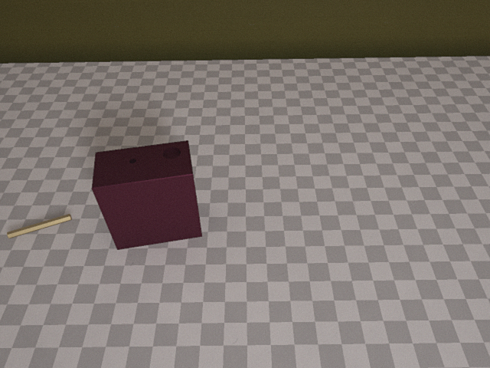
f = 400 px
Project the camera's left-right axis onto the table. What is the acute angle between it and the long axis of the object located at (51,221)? approx. 23°
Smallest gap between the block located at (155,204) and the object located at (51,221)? approx. 4 cm
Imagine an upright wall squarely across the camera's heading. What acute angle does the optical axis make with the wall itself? approx. 44°
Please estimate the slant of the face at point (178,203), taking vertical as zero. approx. 0°
